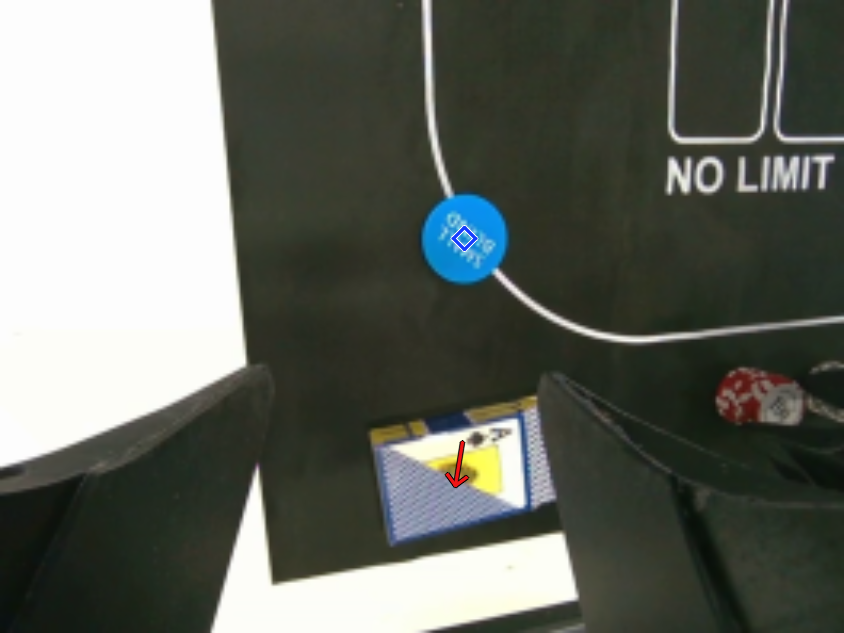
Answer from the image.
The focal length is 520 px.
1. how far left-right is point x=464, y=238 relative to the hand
The side-to-side move that centers the gripper on point x=464, y=238 is 2.9 cm right.
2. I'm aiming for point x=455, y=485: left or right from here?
To reach point x=455, y=485, the hand has to go right.
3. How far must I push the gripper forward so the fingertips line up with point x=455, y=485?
Depth-wise, along the approach, point x=455, y=485 lies in front of the fingers by 3.8 cm.
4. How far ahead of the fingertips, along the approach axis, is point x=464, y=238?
Depth-wise, along the approach, point x=464, y=238 lies in front of the fingers by 14.4 cm.
